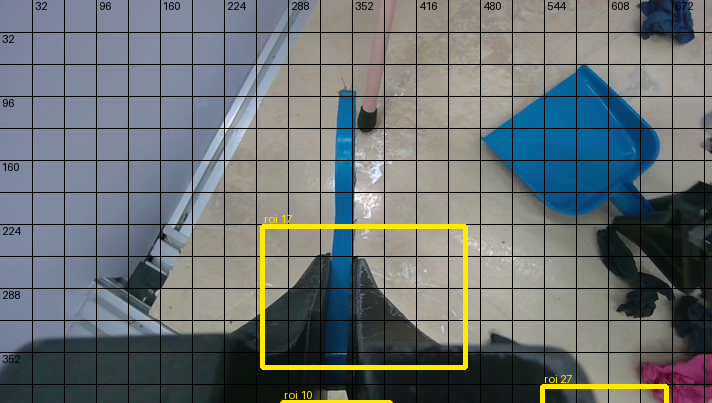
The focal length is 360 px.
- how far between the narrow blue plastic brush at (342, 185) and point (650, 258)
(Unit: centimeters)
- 30.3 centimeters
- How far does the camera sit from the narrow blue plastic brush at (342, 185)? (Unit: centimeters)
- 14.8 centimeters
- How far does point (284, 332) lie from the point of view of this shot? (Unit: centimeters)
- 7.5 centimeters
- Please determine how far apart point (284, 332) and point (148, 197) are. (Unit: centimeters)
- 39.3 centimeters
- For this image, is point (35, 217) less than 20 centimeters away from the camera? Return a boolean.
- false
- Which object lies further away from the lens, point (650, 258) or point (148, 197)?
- point (148, 197)
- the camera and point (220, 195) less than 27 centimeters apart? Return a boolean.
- false
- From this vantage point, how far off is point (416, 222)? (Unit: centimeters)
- 37.0 centimeters
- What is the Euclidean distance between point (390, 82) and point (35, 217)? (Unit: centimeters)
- 34.7 centimeters
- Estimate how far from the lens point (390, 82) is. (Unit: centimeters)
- 39.2 centimeters
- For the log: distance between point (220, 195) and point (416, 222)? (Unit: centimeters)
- 21.9 centimeters
